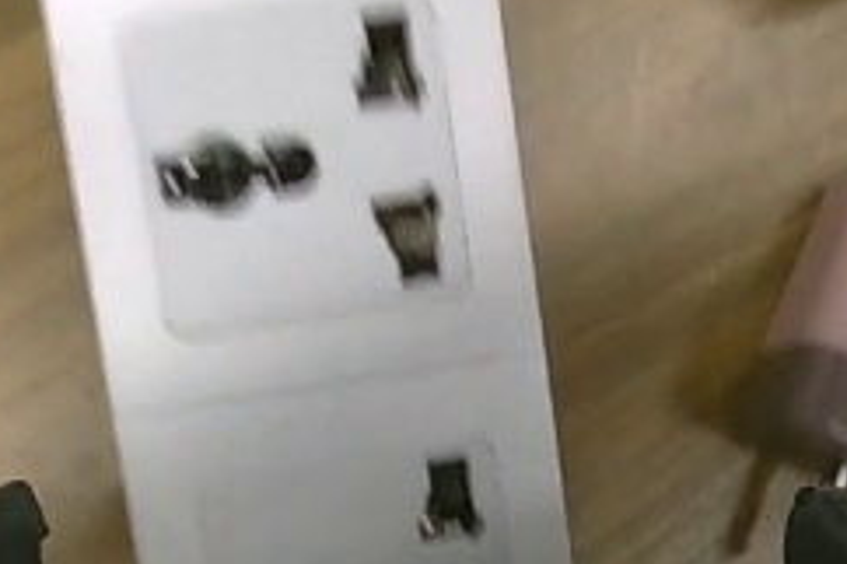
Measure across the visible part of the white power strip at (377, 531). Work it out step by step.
Physical size ≈ 4.7 cm
Endpoints: (140, 563), (560, 508)
Size in pixels = √((560 − 140)² + (563 − 508)²) = 424 px
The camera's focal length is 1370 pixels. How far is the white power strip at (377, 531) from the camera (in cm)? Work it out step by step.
Distance from the camera = focal length × physical size ÷ size in pixels = 1370 × 4.7 ÷ 424 = 15.2 cm
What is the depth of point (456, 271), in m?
0.153
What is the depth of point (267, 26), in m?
0.147
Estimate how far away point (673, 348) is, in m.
0.205
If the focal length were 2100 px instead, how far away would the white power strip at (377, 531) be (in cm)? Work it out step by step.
Distance from the camera = focal length × physical size ÷ size in pixels = 2100 × 4.7 ÷ 424 = 23.3 cm
